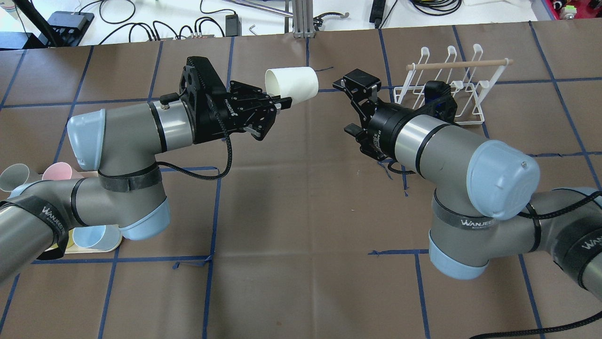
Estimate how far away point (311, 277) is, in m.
0.766
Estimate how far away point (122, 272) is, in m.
0.795
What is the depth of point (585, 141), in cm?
86.9
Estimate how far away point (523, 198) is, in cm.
34.9
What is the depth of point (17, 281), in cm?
80.0
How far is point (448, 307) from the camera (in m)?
0.723
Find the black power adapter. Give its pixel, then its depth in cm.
(233, 24), 120.8 cm
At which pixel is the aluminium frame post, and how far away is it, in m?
(303, 10), 0.970 m
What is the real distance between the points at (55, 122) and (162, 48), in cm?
39.6
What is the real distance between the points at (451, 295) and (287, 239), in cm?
39.3
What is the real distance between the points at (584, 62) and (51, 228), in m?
1.353
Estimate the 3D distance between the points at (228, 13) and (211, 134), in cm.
91.5
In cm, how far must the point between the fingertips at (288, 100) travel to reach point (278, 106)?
4.3
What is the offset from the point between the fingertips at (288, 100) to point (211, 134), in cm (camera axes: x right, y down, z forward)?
-11.4, 7.0, -9.2
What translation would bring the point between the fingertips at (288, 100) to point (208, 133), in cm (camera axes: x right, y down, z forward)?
-11.8, 6.8, -9.5
